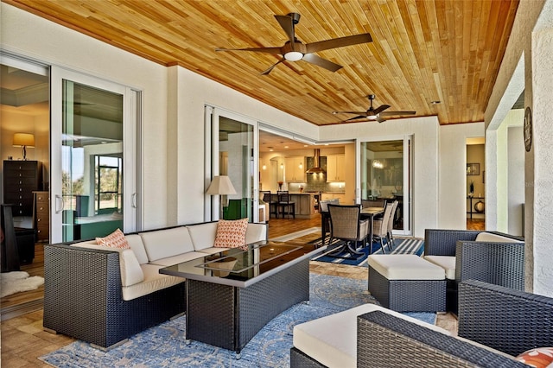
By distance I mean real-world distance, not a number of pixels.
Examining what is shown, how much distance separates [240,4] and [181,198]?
8.45ft

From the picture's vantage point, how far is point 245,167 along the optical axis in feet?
20.1

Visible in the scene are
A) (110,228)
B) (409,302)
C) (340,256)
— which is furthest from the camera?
(340,256)

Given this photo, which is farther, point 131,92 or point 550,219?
point 131,92

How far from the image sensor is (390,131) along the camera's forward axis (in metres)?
8.25

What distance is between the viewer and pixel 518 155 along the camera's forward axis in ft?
24.0

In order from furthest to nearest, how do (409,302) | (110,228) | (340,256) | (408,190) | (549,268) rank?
(408,190), (340,256), (110,228), (409,302), (549,268)

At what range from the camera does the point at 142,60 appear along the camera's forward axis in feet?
14.1

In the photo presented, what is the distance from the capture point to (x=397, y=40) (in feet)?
12.4

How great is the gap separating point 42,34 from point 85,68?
483mm

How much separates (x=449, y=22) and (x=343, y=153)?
10.1 metres

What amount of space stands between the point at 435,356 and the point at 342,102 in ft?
19.9

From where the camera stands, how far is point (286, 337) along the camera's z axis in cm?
262

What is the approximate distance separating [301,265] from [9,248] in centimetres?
388

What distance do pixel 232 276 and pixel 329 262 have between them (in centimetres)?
314

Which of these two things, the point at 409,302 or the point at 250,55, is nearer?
the point at 409,302

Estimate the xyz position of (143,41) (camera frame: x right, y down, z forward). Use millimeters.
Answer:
(-1523, -1642, 3854)

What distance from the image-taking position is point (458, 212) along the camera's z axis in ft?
28.0

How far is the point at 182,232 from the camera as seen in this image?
13.0 feet

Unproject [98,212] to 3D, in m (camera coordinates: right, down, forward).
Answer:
(-2.07, 0.34, 3.90)

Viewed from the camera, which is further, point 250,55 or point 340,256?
point 340,256

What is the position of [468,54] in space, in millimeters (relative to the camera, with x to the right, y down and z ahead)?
(2406, -1617, 4199)

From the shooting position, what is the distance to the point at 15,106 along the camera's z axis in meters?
5.70
